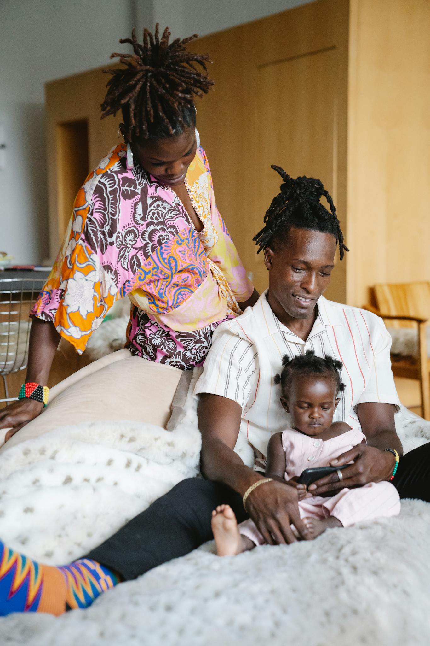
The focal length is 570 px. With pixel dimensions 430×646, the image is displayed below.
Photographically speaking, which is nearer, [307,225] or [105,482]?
[105,482]

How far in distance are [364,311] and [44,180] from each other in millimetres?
5454

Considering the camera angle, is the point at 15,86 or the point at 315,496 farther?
the point at 15,86

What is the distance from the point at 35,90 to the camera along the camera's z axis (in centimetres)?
606

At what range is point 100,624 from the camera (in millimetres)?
839

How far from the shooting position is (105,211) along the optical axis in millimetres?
1408

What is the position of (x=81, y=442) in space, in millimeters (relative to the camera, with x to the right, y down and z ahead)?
(-287, 258, 1232)

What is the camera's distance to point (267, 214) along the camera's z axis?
5.34 ft

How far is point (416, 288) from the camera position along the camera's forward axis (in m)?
3.93

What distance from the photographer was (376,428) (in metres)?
1.46

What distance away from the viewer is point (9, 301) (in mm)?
2664

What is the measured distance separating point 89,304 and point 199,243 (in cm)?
41

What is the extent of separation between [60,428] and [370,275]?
9.40ft

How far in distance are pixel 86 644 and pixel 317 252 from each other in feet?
3.31

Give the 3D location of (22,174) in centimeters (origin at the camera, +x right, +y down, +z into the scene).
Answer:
(-206, -159, 613)

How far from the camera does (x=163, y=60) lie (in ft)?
4.48

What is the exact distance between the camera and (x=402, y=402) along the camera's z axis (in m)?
3.96

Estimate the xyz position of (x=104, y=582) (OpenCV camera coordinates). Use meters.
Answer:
(-0.19, 0.45, 1.00)

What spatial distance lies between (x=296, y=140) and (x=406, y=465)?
9.40 feet

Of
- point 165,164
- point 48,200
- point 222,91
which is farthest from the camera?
point 48,200

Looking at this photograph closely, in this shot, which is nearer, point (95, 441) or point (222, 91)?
point (95, 441)

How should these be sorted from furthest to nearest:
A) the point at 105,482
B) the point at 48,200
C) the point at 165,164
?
1. the point at 48,200
2. the point at 165,164
3. the point at 105,482

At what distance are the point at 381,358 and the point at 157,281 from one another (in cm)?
63
